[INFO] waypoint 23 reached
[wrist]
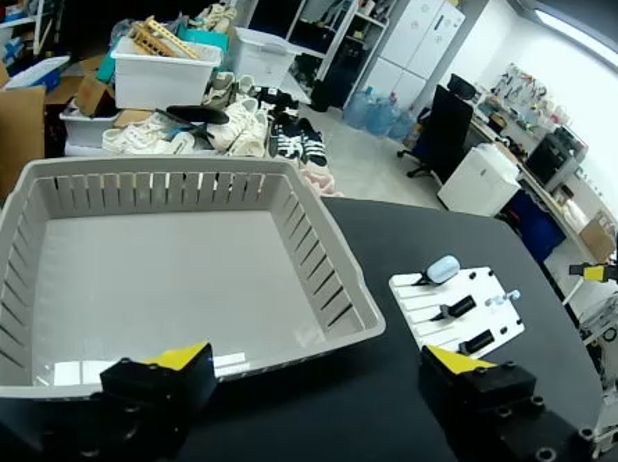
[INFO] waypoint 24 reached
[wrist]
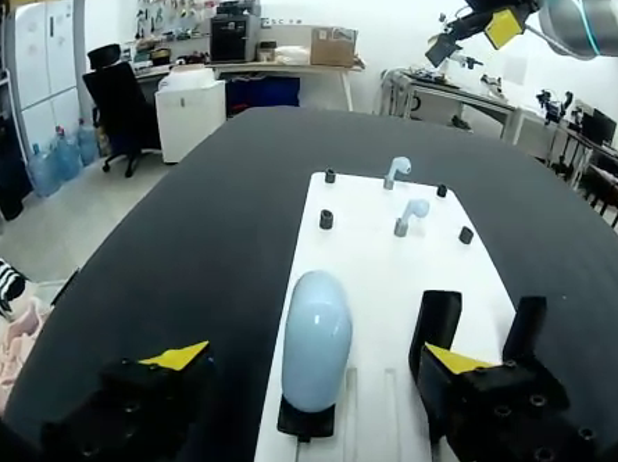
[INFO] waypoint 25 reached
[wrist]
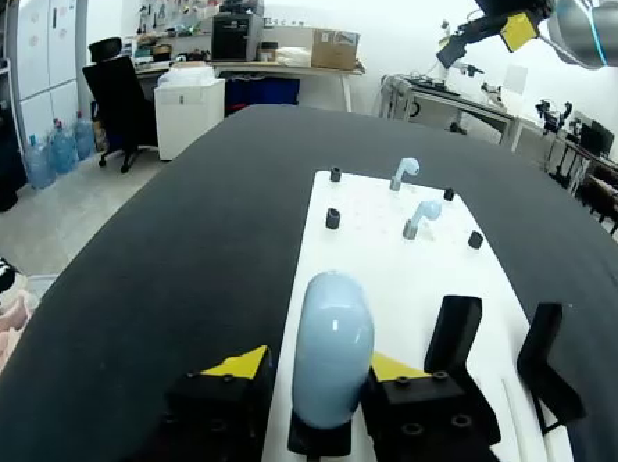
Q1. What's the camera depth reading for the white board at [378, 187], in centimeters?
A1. It's 28.1 centimeters away.

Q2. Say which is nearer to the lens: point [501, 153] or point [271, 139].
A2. Should be point [271, 139].

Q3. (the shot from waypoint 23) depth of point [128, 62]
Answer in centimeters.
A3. About 73.8 centimeters.

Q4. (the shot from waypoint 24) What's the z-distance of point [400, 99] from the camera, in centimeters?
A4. Around 215.0 centimeters.

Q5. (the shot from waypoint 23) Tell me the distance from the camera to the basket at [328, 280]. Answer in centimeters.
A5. Roughly 30.4 centimeters from the viewpoint.

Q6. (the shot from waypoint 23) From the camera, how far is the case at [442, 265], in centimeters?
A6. I'd say 38.3 centimeters.

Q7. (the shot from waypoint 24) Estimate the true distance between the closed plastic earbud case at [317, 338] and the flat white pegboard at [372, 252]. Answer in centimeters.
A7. They're about 12.8 centimeters apart.

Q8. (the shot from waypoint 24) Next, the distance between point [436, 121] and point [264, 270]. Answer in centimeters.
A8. Roughly 315.4 centimeters.

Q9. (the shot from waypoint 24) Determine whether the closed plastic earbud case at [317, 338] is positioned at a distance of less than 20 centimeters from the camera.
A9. yep

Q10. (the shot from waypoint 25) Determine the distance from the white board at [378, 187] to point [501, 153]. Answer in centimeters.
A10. approx 46.8 centimeters

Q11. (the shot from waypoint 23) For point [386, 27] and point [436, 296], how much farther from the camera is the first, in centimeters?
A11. Something like 219.4 centimeters.

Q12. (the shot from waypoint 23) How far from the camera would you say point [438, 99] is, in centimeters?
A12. The camera is 219.5 centimeters from point [438, 99].

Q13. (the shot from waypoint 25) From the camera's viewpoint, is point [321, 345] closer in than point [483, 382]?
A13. yep

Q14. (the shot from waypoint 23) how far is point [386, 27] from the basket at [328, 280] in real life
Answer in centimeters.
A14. roughly 337.5 centimeters

